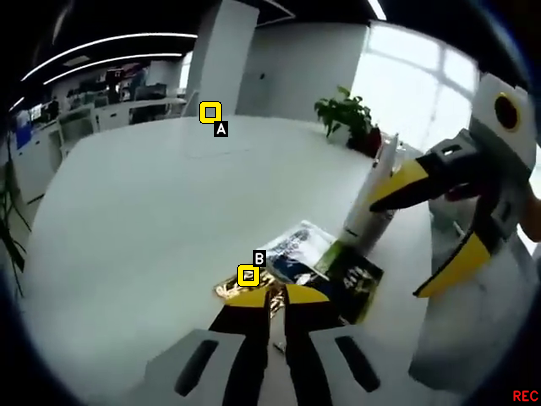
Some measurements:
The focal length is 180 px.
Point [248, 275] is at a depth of 0.190 metres.
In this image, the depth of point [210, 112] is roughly 2.468 metres.
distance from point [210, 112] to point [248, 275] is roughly 2.917 metres
